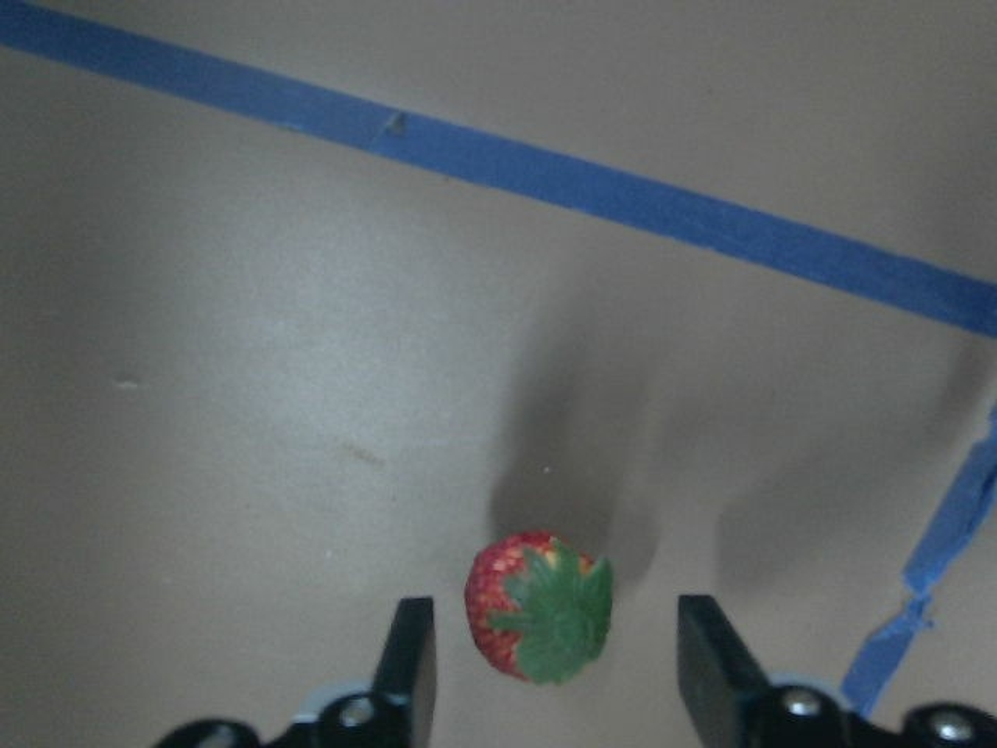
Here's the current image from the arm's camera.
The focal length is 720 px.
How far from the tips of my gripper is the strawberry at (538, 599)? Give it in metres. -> 0.021 m
